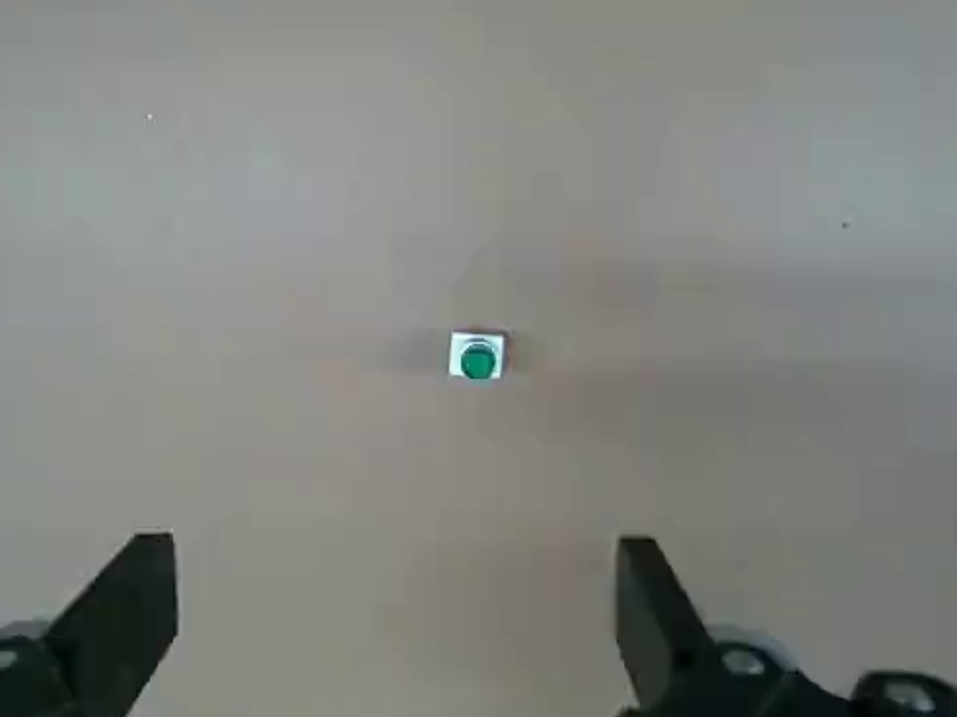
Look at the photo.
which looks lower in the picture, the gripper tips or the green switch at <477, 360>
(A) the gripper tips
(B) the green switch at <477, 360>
(A)

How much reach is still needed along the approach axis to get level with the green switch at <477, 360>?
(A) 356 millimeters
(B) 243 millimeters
(A)

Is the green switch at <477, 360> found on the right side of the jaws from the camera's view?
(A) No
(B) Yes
(B)

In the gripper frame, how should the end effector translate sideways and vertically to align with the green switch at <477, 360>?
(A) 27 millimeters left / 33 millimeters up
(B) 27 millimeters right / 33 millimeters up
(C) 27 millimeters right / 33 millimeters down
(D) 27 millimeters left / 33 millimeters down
(C)

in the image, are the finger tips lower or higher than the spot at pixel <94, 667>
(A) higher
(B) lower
(A)

